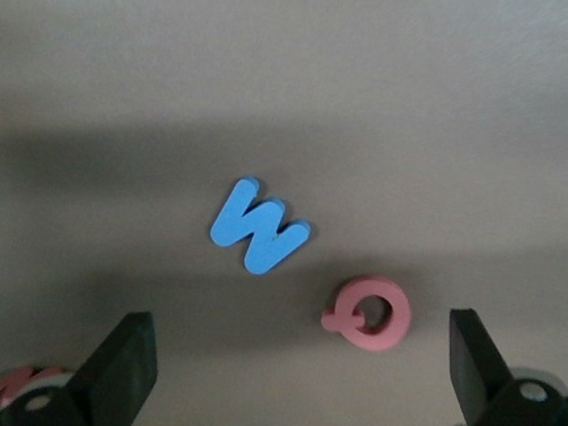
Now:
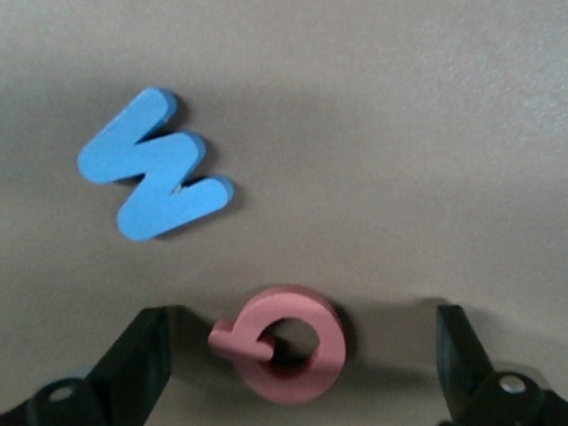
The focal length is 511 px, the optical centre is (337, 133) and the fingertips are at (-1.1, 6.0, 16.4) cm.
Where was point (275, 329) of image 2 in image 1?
[361, 304]
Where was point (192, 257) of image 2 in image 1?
[296, 274]
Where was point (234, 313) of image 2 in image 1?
[332, 302]
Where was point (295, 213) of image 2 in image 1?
[352, 229]
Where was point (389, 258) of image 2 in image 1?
[422, 241]
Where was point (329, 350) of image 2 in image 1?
[399, 312]
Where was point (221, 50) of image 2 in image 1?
[276, 141]
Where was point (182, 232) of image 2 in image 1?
[286, 261]
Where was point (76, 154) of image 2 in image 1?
[208, 232]
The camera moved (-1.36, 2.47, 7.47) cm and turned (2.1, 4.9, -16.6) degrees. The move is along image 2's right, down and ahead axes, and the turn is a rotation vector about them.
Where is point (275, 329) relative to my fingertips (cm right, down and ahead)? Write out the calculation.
Same point in image 1: (361, 304)
Lens distortion: small, but there's too little parallax to triangulate reliably
Depth by eye ≈ 15.0 cm
Right of the camera = (x − centre x) × depth / focal length = (275 − 337) × 15.0 / 511 = -1.8 cm
Down from the camera = (y − centre y) × depth / focal length = (329 − 133) × 15.0 / 511 = 5.8 cm
Offset = (right, down, depth) − fingertips = (-1.8, 5.8, 15.0) − (-1.1, 6.0, 16.4) = (-0.7, -0.2, -1.4) cm
If I closed now, would that point be between the fingertips? yes
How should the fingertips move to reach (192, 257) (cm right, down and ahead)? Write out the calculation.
Same point in image 1: (296, 274)
Lens distortion: small
Corrected for the turn = (296, 274) rotated by (-2.1, -4.9, 16.6) degrees = (209, 272)
Disparity in x = 209 − 192 = 17 px
Pixels from centre = 209 − 337 = -128 px
Depth = (focal length × move right − pixels from centre × move ahead) / disparity = (511 × (-1.36) − (-128) × 7.47) / 17 = (-694.96 − (-956.16)) / 17 = 261.2 / 17 = 15.4 cm
Right of the camera = (x − centre x) × depth / focal length = (192 − 337) × 15.4 / 511 = -4.4 cm
Down from the camera = (y − centre y) × depth / focal length = (257 − 133) × 15.4 / 511 = 3.7 cm
Offset = (right, down, depth) − fingertips = (-4.4, 3.7, 15.4) − (-1.1, 6.0, 16.4) = (-3.3, -2.3, -1.0) cm
If I closed now, would that point be between the fingertips? no
